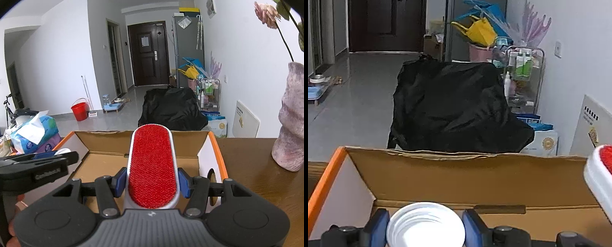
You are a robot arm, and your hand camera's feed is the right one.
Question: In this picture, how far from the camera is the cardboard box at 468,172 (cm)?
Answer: 28.2 cm.

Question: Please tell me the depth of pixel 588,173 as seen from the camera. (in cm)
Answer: 19.2 cm.

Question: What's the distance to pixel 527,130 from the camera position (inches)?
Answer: 43.5 in.

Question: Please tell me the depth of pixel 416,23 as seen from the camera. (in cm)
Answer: 420.4 cm.

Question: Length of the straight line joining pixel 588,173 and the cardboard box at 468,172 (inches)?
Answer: 4.8 in.

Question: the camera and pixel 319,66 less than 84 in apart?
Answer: No.

